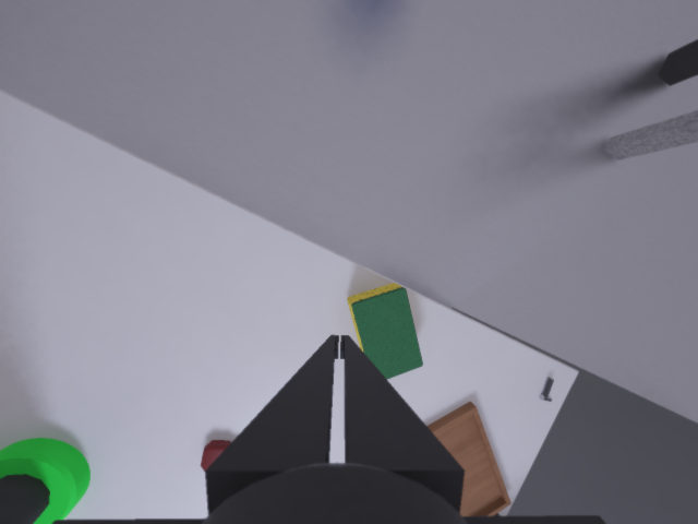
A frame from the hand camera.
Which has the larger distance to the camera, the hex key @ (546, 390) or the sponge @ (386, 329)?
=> The hex key.
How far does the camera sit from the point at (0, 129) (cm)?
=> 22 centimeters.
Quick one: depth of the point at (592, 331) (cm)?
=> 140 centimeters.
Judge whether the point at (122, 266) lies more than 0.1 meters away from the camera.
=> Yes.
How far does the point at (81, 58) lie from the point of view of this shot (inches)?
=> 33 inches.
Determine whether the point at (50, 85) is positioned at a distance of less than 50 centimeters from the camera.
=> No.
